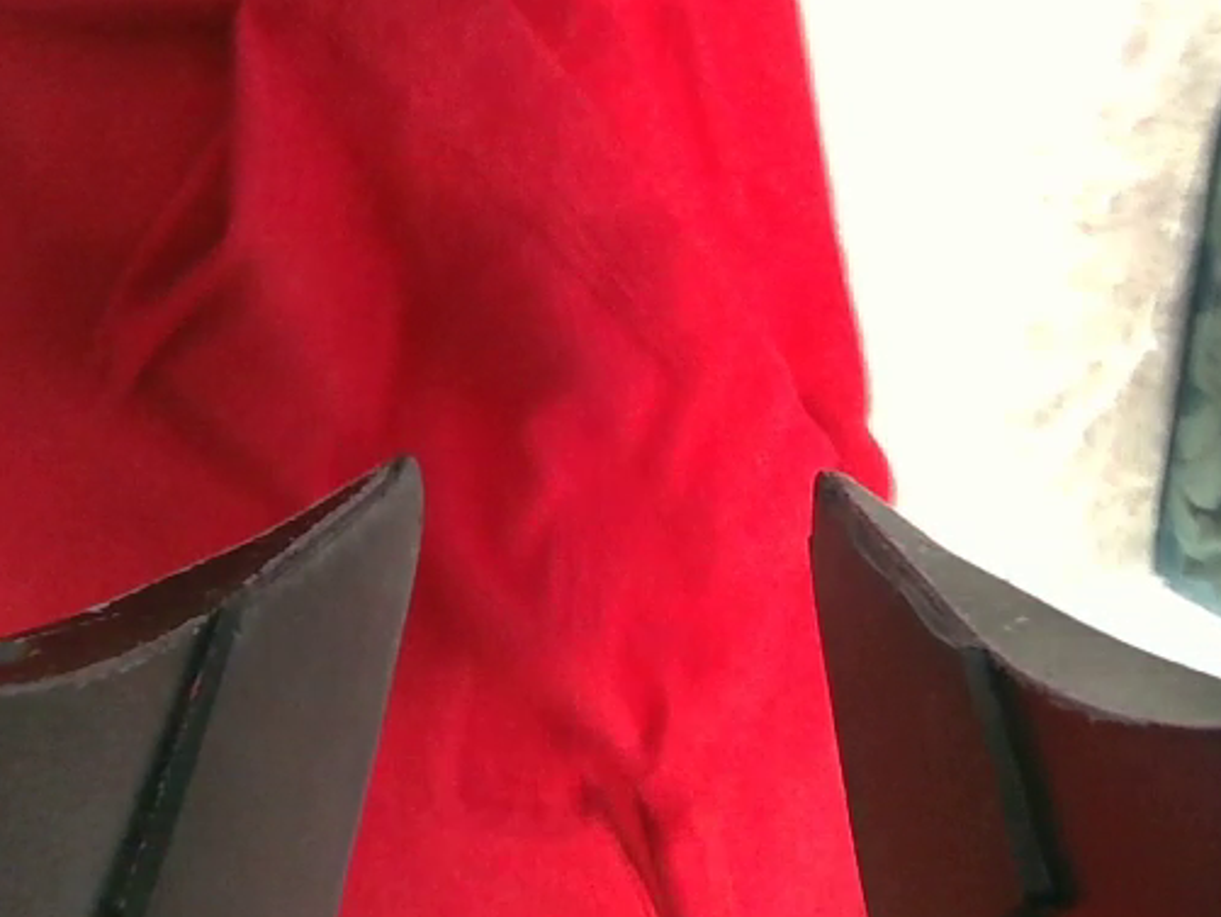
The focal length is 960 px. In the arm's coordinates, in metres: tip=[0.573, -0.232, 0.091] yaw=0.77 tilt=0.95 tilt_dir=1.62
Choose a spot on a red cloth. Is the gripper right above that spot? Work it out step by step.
Red cloth: pixel (344, 127)
Where the gripper would land: (409, 407)
Gap right in the image ≈ -0.014 m
Gap up in the image ≈ 0.055 m
Image right, in the arm's axes = (cos(yaw), sin(yaw)) = (cos(0.77), sin(0.77)) = (0.718, 0.696)
Image up, in the arm's axes = (-sin(yaw), cos(yaw)) = (-0.696, 0.718)
Move = gap right × image right + gap up × image up = -0.014 × (0.718, 0.696) + 0.055 × (-0.696, 0.718) = (-0.048, 0.030) m
Target = tip + move = (0.573, -0.232) + (-0.048, 0.030) = (0.525, -0.202) m
Distance to move = √((-0.048)² + 0.030²) = 0.057 m
Lined up (within 0.02 m)? 0.057 ≥ 0.02, so no
